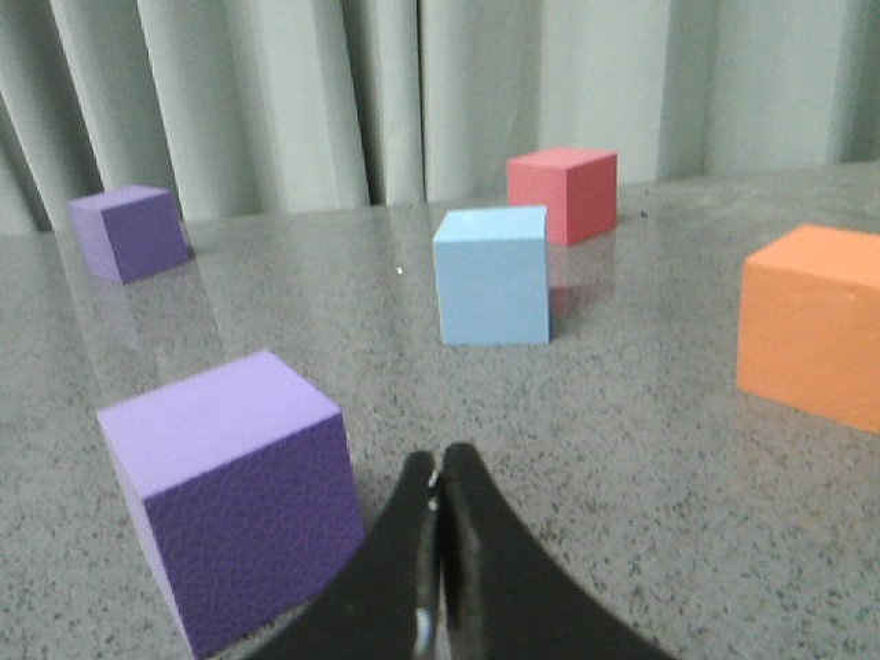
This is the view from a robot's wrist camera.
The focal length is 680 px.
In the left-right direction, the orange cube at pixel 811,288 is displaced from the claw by 145 mm to the right.
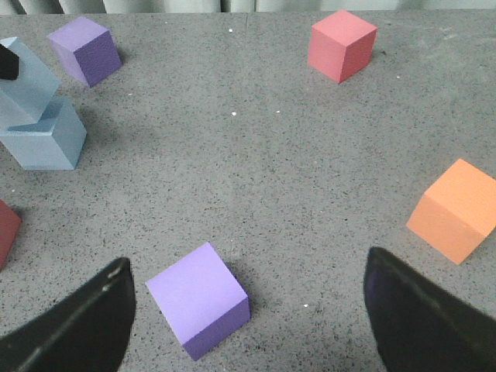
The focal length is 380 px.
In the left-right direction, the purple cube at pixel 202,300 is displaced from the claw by 38 mm to the left.
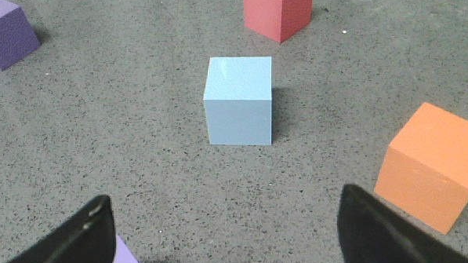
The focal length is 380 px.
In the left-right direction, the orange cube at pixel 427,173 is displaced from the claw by 139 mm to the right.
